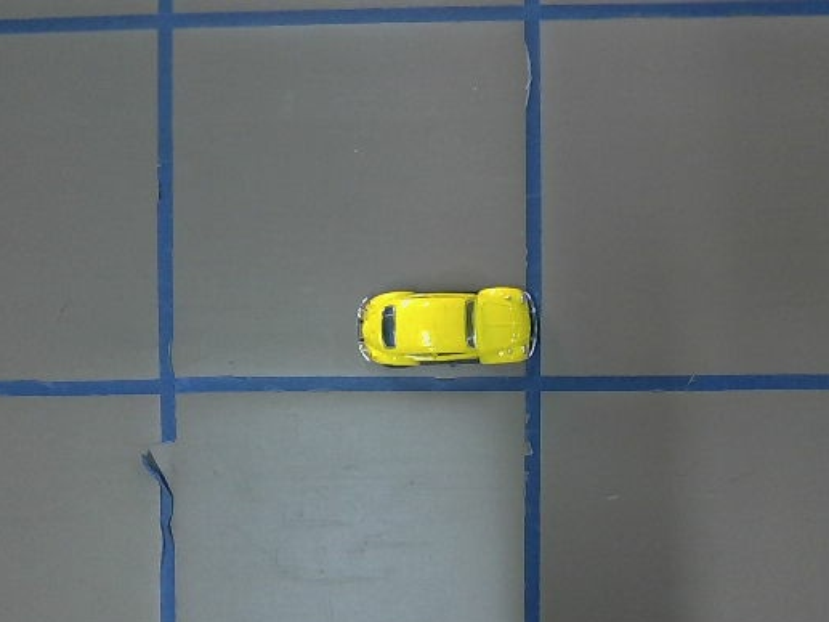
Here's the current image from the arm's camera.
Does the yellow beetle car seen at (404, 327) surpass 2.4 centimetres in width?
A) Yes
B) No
A) Yes

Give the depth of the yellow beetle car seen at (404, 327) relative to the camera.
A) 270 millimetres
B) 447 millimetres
B) 447 millimetres

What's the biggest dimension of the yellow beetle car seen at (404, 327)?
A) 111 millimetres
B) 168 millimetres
A) 111 millimetres

